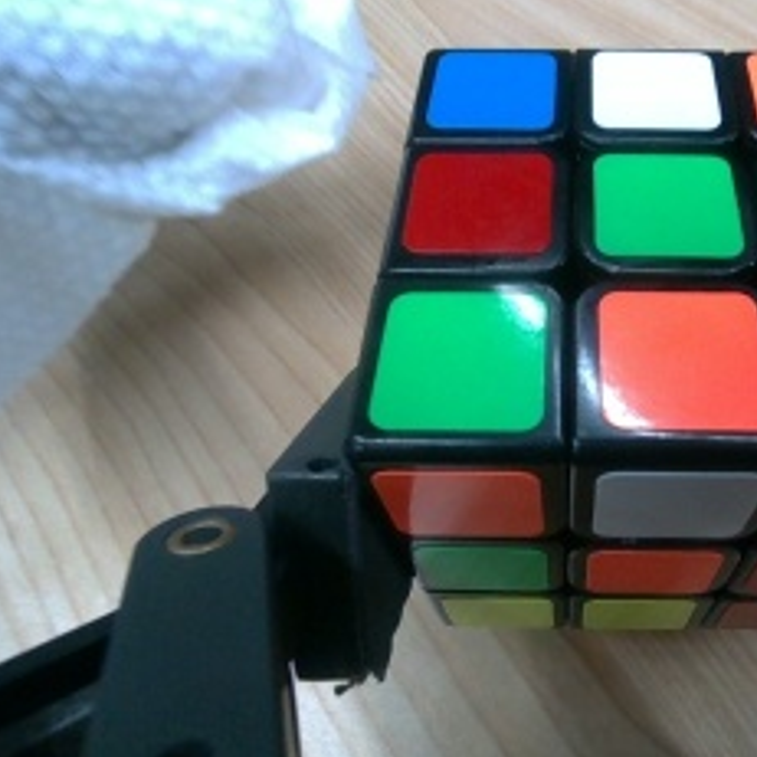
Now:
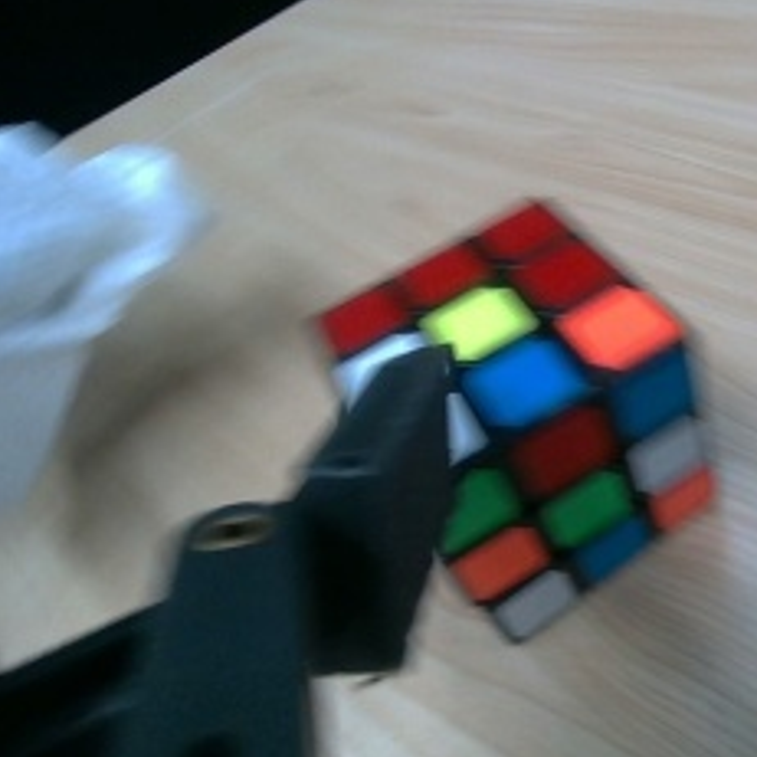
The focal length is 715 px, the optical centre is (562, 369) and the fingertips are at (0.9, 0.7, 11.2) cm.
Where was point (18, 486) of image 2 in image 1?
[31, 370]
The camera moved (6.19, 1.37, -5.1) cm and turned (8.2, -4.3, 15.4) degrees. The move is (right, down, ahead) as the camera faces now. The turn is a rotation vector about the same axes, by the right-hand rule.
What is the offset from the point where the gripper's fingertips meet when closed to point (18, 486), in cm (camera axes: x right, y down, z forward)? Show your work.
Match in image 1: (31, 370)
Lens distortion: small
Corrected for the turn = (31, 370) rotated by (-8.2, 4.3, -15.4) degrees = (130, 600)
Shift in y = 600 - 486 = 114 px
Pixels from centre = 600 - 369 = 231 px
Depth = (focal length × move down - pixels from centre × move ahead) / shift = (715 × 1.37 - 231 × (-5.1)) / 114 = (979.55 - (-1178.1)) / 114 = 2157.65 / 114 = 18.9 cm
Right of the camera ≈ -14.6 cm
Down from the camera ≈ 3.1 cm
From the fingertips = (right, down, depth) - fingertips = (-14.6, 3.1, 18.9) - (0.9, 0.7, 11.2) = (-15.5, 2.4, 7.7) cm
Would closing now pinch that exact spot? no
